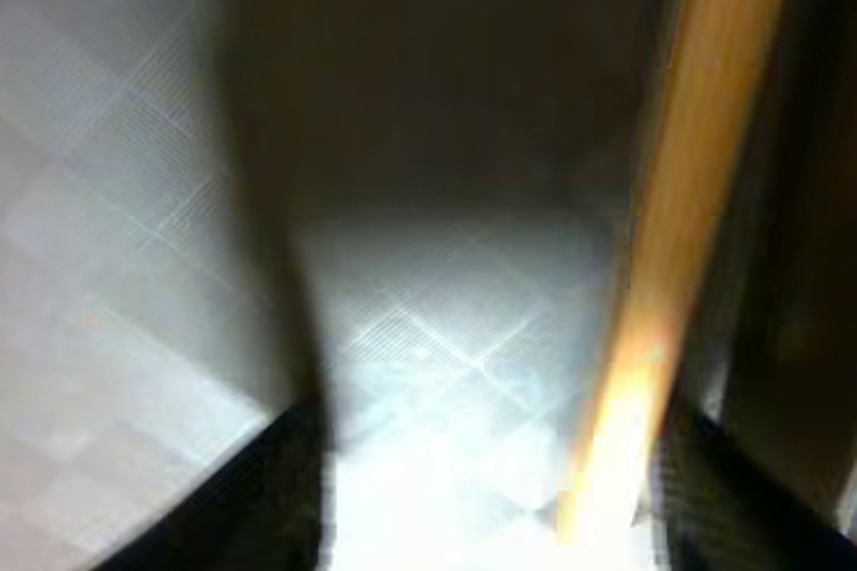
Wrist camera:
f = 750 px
Query: What up/down adjustment of the end effector, in its own frame, centers it on the slender wooden chopstick at (695, 168)? No need to be exact. Use a full sentence.
Result: In tool coordinates, the vertical delta from the gripper's pointing axis to the slender wooden chopstick at (695, 168) is 4 cm up.
Query: Left or right of the claw is the slender wooden chopstick at (695, 168)? Use a full sentence.
Result: Measured against the claw, the slender wooden chopstick at (695, 168) lies right.
Query: What's the distance from my viewpoint to the slender wooden chopstick at (695, 168)? No need to be exact. Use a full sentence.
Result: The image puts the slender wooden chopstick at (695, 168) at a depth of 8 cm.
